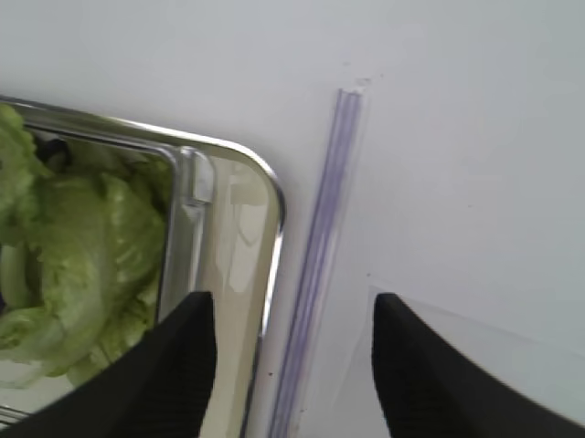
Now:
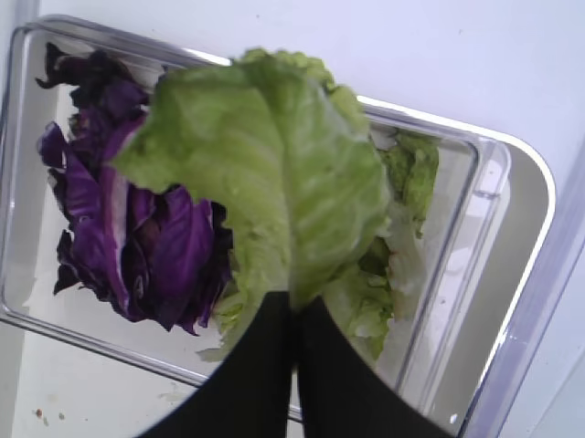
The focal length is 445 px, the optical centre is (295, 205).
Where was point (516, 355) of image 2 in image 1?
[299, 344]
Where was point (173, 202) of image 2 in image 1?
out of view
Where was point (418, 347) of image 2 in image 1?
hidden
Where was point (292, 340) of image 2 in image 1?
on the gripper
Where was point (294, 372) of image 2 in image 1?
on the gripper
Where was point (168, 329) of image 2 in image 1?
out of view
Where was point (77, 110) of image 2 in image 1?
out of view
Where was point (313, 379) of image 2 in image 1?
on the gripper
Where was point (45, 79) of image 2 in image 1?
out of view
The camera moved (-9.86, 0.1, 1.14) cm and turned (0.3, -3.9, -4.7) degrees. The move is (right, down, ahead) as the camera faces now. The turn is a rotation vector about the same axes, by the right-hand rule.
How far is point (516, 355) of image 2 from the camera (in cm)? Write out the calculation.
Match in image 1: (299, 344)
Lens distortion: small
Corrected for the turn = (299, 344) rotated by (-0.3, 3.9, 4.7) degrees = (318, 348)
Shift in x = 318 − 516 = -198 px
Pixels from centre = 318 − 295 = 23 px
Depth = (focal length × move right − pixels from centre × move ahead) ÷ shift = (445 × (-9.86) − 23 × 1.14) ÷ (-198) = (-4387.7 − 26.22) ÷ (-198) = -4413.92 ÷ (-198) = 22.3 cm
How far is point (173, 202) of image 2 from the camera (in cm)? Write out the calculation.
Match in image 1: out of view, so can't triangulate
Estimated depth ≈ 20.6 cm
